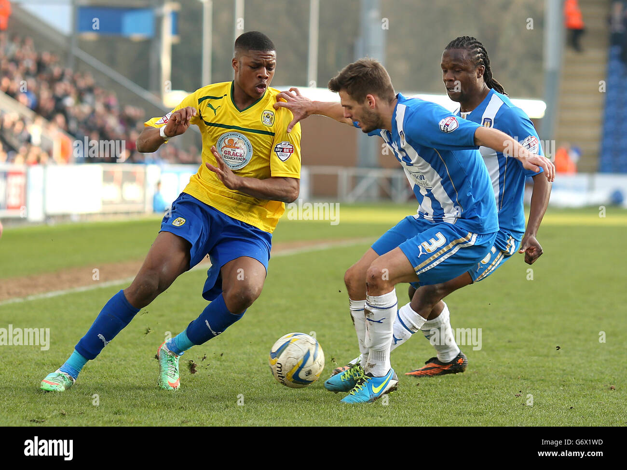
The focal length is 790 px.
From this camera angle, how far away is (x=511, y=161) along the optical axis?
16.0 ft

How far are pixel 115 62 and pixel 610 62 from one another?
28.7m

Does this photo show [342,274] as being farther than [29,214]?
No

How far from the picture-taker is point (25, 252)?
11.8 m

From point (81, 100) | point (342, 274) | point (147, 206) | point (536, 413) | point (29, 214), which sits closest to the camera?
point (536, 413)

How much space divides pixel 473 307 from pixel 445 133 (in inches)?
169

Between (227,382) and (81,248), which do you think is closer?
(227,382)

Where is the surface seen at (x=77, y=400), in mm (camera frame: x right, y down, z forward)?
(-1266, 890, 4215)

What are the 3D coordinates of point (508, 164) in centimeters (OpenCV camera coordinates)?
(121, -44, 489)

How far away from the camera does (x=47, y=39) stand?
26875 millimetres

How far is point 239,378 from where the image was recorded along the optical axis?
496cm

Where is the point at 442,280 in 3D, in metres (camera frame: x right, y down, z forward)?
(0.75, 0.27, 4.56)

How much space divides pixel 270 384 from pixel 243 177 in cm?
129

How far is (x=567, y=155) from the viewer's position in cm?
2875

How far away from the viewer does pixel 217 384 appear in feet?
15.6

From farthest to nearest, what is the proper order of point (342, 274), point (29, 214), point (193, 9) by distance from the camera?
point (193, 9) > point (29, 214) > point (342, 274)

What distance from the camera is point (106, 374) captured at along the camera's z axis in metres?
4.95

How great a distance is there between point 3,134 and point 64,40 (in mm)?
10831

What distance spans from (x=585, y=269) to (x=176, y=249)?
27.6 ft

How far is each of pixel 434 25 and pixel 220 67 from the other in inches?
621

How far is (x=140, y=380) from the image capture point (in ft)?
15.9

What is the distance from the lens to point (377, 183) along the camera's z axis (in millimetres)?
32031

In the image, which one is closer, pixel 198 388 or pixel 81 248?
pixel 198 388
